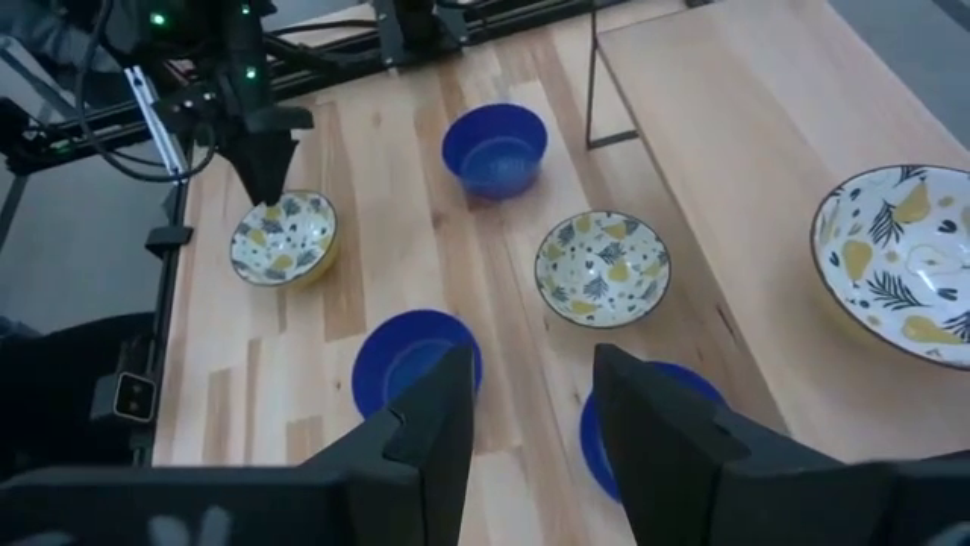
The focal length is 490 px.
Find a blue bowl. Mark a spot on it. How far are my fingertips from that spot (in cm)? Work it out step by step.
Where the fingertips would meet: at (535, 359), depth ≈ 10.9 cm
Blue bowl: at (496, 138), depth ≈ 58.9 cm
Forward = object depth - fingertip depth = 58.9 - 10.9 = 48.0 cm
Right of the fingertips ≈ 0.0 cm
Down from the fingertips ≈ -18.2 cm
Total distance = √(forward² + right² + down²) = √(48.0² + 0.0² + (-18.2)²) = 51.3 cm
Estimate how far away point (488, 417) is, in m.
0.444
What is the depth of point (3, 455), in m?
0.695
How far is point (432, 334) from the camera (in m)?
0.474
